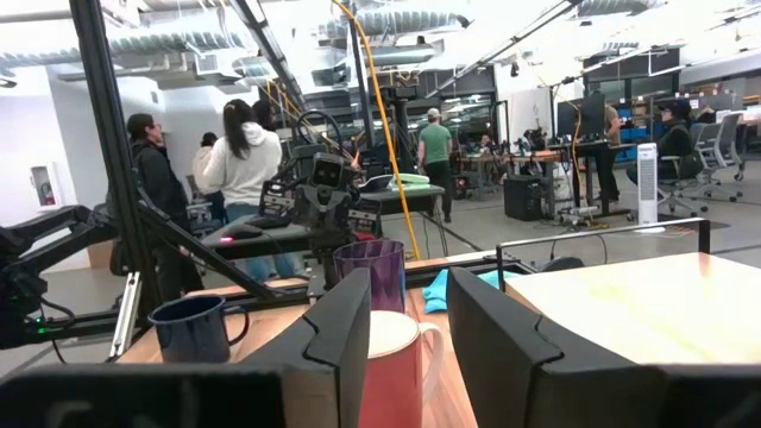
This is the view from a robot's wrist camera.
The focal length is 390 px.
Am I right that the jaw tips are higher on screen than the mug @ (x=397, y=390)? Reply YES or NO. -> YES.
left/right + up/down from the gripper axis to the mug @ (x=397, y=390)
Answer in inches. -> It's 0.2 inches to the right and 7.3 inches down.
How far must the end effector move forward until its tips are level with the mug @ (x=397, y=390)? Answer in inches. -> 5.8 inches or so.
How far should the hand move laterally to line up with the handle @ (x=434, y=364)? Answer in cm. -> Probably 4.5 centimetres to the right.
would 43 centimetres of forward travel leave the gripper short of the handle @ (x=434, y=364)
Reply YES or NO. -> NO
